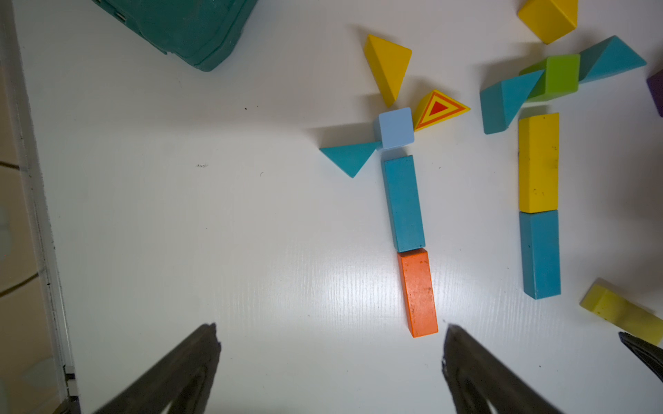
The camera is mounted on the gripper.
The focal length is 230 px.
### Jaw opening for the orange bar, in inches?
~1.2 inches

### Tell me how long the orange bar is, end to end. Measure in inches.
~3.6 inches

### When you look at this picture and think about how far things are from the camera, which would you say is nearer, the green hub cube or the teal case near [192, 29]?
the teal case

